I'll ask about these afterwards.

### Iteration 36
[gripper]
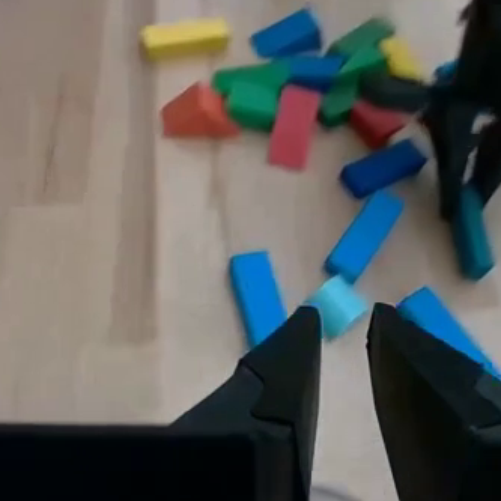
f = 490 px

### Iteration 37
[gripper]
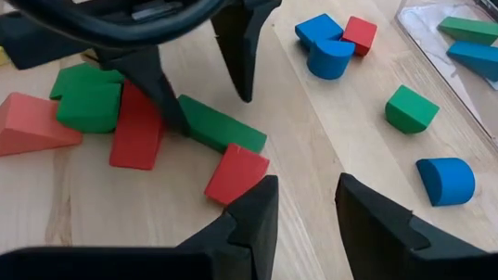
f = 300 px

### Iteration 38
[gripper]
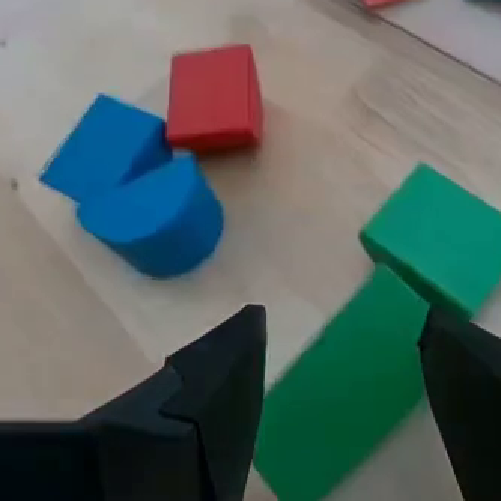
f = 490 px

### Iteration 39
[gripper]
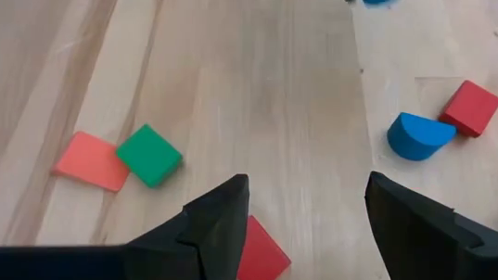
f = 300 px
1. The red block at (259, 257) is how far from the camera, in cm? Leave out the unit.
17.9
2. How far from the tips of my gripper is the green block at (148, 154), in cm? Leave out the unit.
14.2
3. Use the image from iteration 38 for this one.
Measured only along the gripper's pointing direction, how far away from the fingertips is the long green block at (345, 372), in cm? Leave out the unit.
1.2
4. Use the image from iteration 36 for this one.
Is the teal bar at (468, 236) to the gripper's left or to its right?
right
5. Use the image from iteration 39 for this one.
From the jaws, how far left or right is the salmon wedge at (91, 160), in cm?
left: 14.2
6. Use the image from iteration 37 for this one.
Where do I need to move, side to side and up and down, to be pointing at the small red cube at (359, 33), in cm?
right: 6.4, then up: 4.3
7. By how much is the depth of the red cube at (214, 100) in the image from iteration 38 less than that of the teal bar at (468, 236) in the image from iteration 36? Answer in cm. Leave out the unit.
18.3
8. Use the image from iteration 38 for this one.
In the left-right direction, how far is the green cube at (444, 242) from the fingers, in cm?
right: 2.7
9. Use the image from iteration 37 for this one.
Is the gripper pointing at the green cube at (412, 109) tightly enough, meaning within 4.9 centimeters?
no
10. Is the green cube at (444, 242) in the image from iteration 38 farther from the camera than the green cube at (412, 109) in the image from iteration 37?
no
